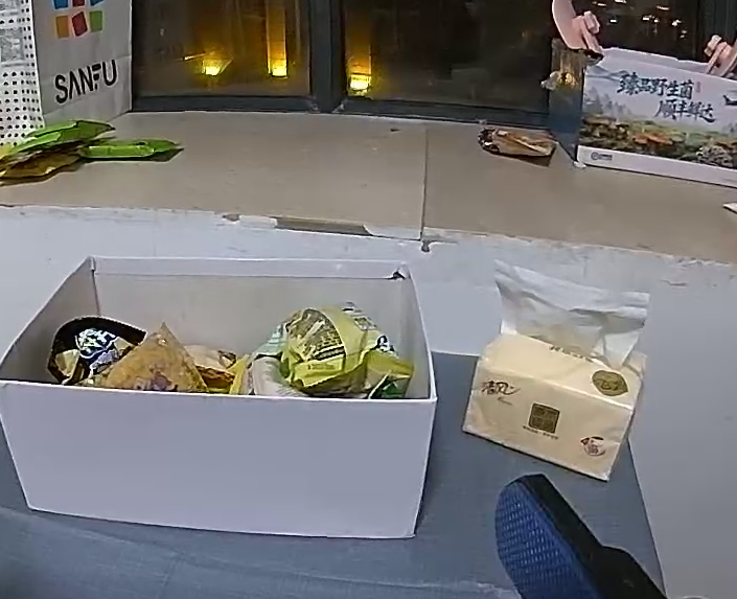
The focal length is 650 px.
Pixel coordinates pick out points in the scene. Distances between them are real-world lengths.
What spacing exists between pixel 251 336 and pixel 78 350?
0.172 metres

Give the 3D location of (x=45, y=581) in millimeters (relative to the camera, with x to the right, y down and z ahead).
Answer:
(-204, 190, 355)

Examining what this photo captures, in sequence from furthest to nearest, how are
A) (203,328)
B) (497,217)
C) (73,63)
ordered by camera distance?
(73,63)
(497,217)
(203,328)

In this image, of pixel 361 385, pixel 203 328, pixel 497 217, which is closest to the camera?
pixel 361 385

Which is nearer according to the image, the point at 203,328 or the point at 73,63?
the point at 203,328

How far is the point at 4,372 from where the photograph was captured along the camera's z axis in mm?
375

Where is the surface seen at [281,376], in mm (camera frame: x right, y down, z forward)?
(-65, 59, 484)

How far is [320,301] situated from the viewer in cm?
56.2

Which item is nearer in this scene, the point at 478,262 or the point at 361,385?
the point at 361,385

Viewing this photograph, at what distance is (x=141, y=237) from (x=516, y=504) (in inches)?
23.35

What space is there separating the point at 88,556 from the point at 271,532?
0.127 metres

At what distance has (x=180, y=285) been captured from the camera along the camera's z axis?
0.551 metres

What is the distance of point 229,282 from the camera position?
55.2 cm

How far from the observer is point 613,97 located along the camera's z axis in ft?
2.646

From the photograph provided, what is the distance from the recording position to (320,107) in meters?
1.101

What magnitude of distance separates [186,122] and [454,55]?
47.4 centimetres

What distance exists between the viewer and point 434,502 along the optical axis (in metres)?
0.464

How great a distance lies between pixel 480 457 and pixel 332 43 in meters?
0.794

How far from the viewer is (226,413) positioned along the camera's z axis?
0.370 meters

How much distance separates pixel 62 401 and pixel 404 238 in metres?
0.354

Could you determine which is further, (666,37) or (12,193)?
(666,37)

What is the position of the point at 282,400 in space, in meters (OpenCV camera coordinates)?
(-0.049, 0.059, 0.367)

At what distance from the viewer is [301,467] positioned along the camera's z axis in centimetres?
39.2
